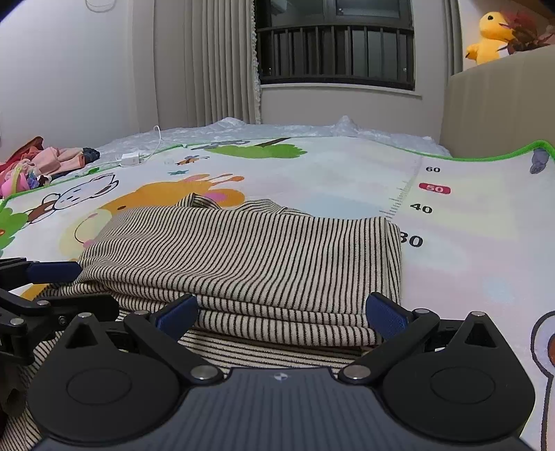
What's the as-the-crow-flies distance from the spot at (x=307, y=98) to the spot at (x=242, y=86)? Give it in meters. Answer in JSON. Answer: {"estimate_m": 0.557}
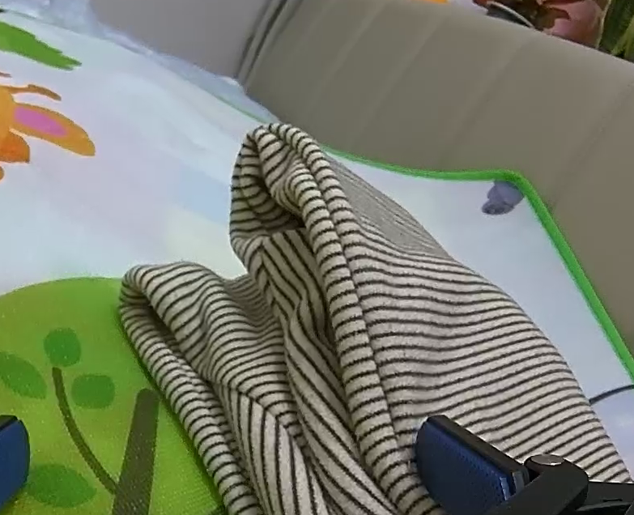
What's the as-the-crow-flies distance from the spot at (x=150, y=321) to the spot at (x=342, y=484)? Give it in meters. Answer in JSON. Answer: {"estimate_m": 0.101}
